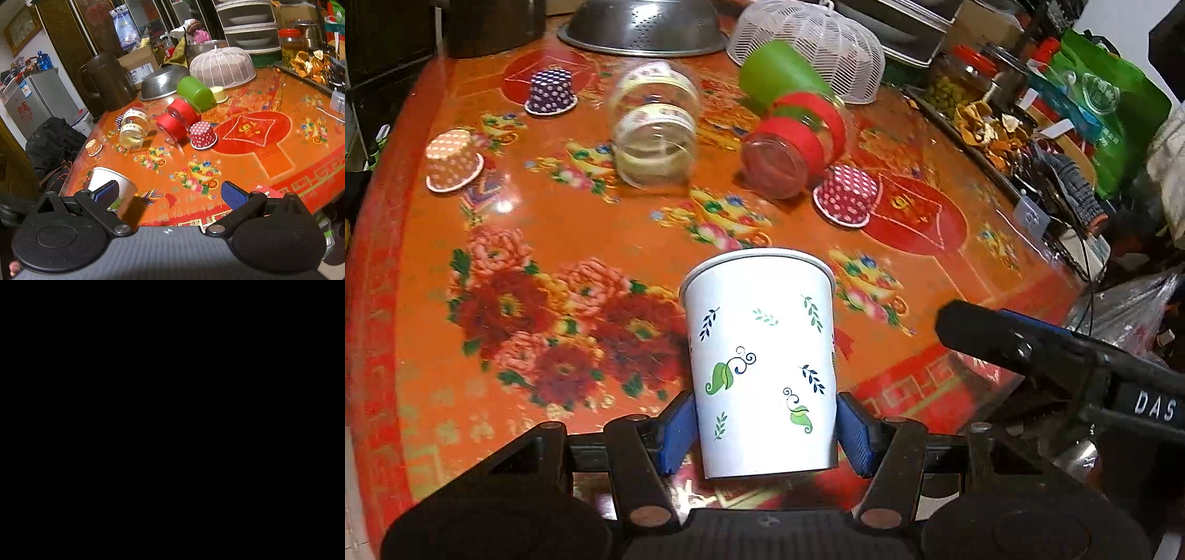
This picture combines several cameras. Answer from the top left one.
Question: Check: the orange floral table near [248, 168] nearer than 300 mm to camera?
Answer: Yes.

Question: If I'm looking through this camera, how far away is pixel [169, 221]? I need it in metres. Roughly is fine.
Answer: Its depth is about 0.19 m.

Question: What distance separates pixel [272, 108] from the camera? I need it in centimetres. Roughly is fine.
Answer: It's about 28 cm away.

